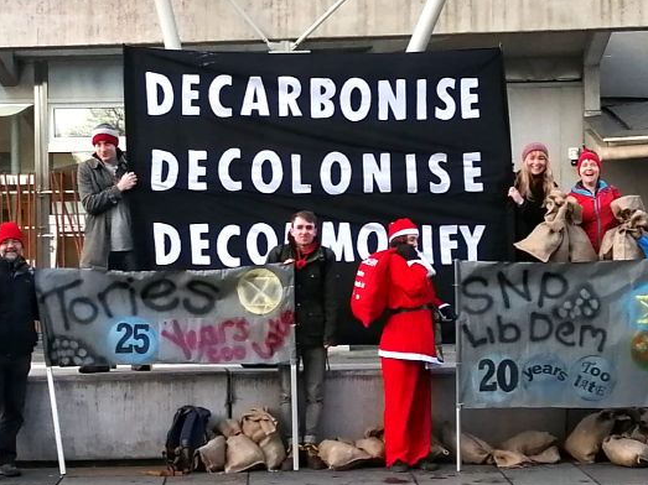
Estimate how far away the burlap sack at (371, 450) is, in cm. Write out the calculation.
Edge pixels: (355, 446), (384, 446)
Physical size: about 20.6 cm
Size in the image = 384 - 355 = 29 px
Focal length: about 1310 px
Distance = focal length * physical size / size in the image = 1310 * 20.6 / 29 = 930.6 cm
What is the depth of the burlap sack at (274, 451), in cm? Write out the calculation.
Edge pixels: (268, 435), (279, 469)
Physical size: about 25.5 cm
Size in the image = sqrt((279 - 268)^2 + (469 - 435)^2) = 36 px
Distance = focal length * physical size / size in the image = 1310 * 25.5 / 36 = 927.9 cm
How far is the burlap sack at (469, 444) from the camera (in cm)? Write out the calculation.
Edge pixels: (442, 436), (491, 460)
Physical size: about 39.6 cm
Size in the image = sqrt((491 - 442)^2 + (460 - 436)^2) = 55 px
Distance = focal length * physical size / size in the image = 1310 * 39.6 / 55 = 943.2 cm
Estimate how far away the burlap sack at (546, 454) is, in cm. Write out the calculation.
Edge pixels: (531, 460), (560, 452)
Physical size: about 21.6 cm
Size in the image = sqrt((560 - 531)^2 + (460 - 452)^2) = 30 px
Distance = focal length * physical size / size in the image = 1310 * 21.6 / 30 = 943.2 cm
